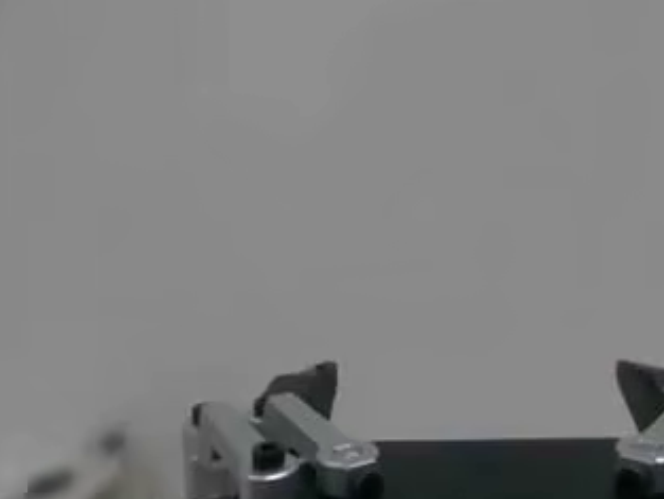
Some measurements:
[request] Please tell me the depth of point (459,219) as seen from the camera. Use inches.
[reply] around 23.5 in
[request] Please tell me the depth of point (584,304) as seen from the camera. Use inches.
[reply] around 23.2 in
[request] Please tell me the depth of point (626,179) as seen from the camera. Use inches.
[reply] around 22.3 in
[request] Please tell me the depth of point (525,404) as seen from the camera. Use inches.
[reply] around 24.2 in
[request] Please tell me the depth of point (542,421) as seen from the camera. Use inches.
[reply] around 24.2 in
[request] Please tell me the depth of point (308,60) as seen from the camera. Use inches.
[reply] around 23.6 in
